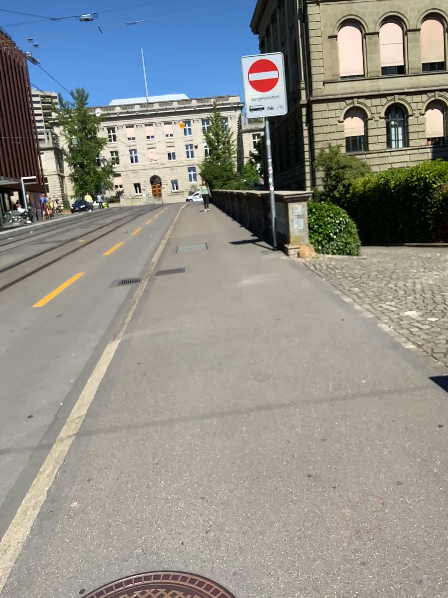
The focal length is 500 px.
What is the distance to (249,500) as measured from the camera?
221 centimetres

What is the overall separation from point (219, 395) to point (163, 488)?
1.02 meters

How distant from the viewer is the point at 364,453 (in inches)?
96.7

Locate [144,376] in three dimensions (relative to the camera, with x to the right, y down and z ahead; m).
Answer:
(-0.61, 0.60, 3.80)

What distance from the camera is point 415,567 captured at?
175 cm

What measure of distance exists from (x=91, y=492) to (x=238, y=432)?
2.76 ft

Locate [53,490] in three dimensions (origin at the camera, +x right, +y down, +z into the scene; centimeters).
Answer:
(-85, 96, 249)

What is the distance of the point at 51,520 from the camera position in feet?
7.38

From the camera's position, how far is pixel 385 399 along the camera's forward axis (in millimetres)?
3039

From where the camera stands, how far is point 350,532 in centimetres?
194

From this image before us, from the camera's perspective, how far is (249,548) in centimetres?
192

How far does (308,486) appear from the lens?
2256mm

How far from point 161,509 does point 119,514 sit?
189mm

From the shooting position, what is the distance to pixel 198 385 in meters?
3.53

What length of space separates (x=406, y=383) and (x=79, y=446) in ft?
6.76

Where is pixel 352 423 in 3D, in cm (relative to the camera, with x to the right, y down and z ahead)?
(71, 70, 277)
